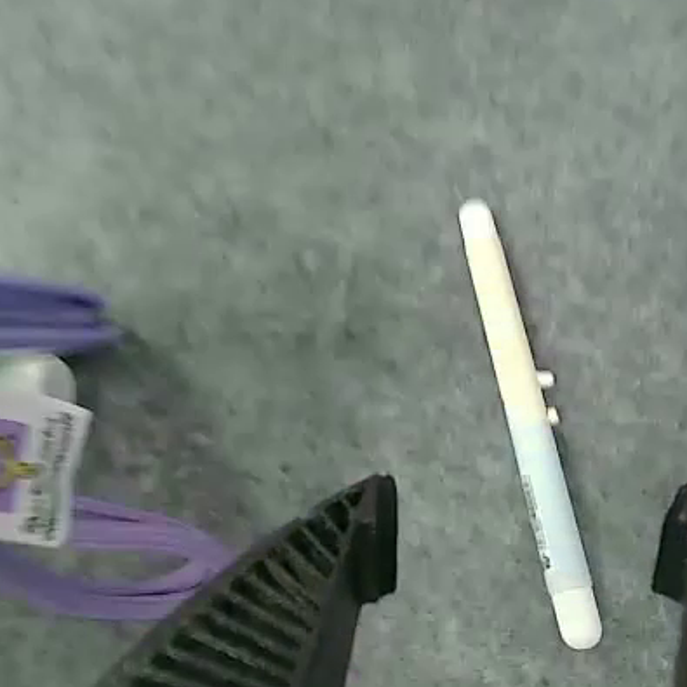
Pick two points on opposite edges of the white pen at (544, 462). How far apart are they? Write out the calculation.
Actual size ≈ 14.6 cm
Opposite edges: (480, 200), (590, 648)
Size in the image = √((590 - 480)² + (648 - 200)²) = 461 px
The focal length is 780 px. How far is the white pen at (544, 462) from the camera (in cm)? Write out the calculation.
Distance from the camera = focal length × actual size / size in the image = 780 × 14.6 / 461 = 24.7 cm
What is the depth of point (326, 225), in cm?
27.4
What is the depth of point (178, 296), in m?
0.264
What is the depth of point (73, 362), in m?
0.255
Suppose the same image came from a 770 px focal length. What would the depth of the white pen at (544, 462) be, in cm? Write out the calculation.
Distance from the camera = focal length × actual size / size in the image = 770 × 14.6 / 461 = 24.4 cm
